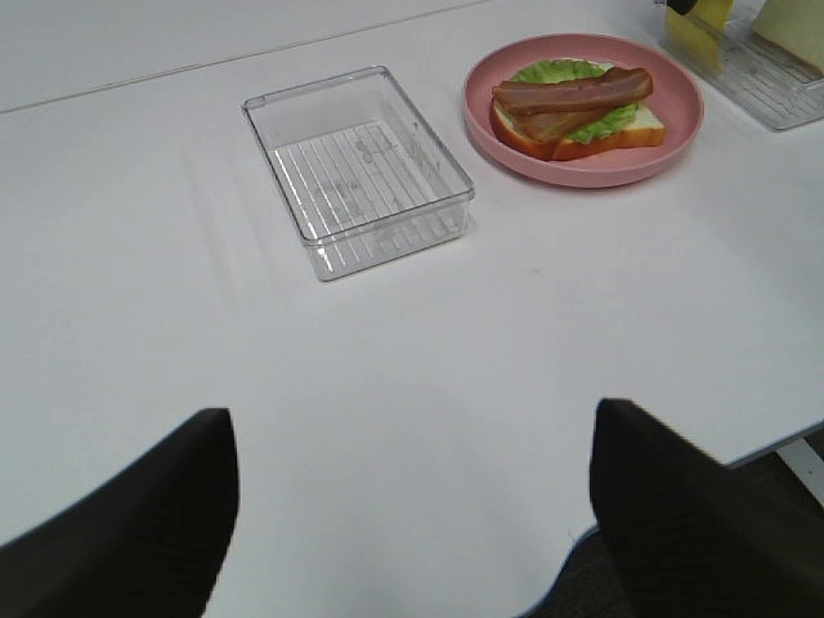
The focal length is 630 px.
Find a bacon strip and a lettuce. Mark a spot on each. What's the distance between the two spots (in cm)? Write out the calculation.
Bacon strip: at (622, 86), depth ≈ 55.4 cm
Lettuce: at (545, 71), depth ≈ 59.6 cm
Gap in the image plane ≈ 6.4 cm
Depth gap = 59.6 − 55.4 = 4.2 cm
Distance = √(gap in the image plane² + depth gap²) = √(6.4² + 4.2²) = 7.7 cm
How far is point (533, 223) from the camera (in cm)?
50.9
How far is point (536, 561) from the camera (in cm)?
34.2
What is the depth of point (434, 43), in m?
0.69
